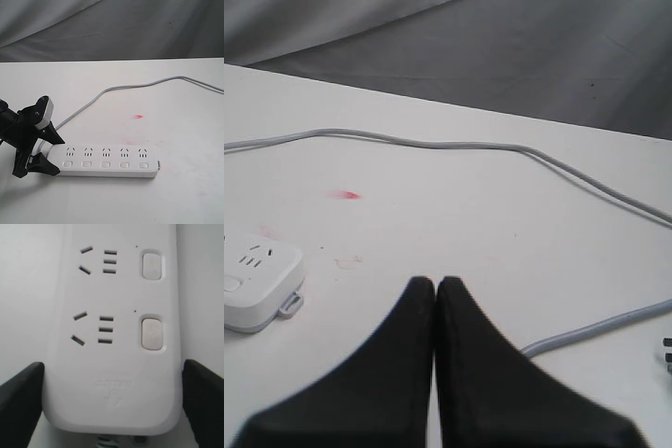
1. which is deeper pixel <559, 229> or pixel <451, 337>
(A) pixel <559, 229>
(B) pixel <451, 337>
A
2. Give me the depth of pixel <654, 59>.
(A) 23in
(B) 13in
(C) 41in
C
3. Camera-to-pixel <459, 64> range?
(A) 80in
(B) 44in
B
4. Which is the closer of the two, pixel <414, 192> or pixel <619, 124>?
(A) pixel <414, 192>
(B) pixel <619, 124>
A
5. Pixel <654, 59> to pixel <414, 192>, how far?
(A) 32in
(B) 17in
A
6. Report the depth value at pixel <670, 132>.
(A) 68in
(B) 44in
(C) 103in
B
